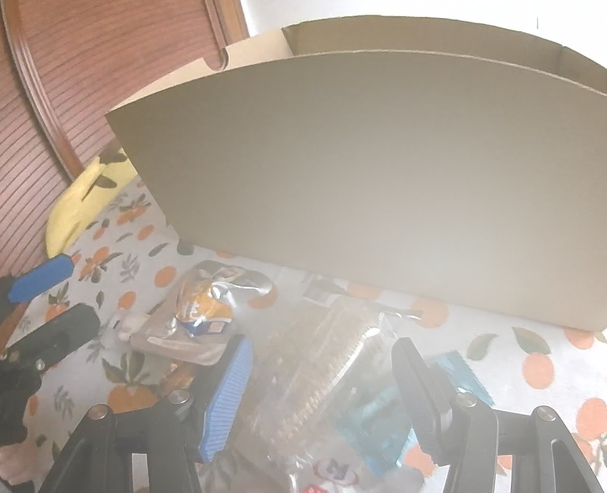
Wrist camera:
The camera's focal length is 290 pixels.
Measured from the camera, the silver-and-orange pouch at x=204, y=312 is 15.0 cm away.
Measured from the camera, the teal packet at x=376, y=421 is 9.6 cm away.
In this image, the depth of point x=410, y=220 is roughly 10.9 cm.
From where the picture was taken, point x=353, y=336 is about 10.1 cm away.
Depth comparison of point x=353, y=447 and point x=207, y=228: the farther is point x=207, y=228.
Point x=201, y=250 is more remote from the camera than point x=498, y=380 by 10.8 cm.
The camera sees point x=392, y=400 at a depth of 9.9 cm.
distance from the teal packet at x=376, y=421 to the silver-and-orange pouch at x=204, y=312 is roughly 10.4 cm
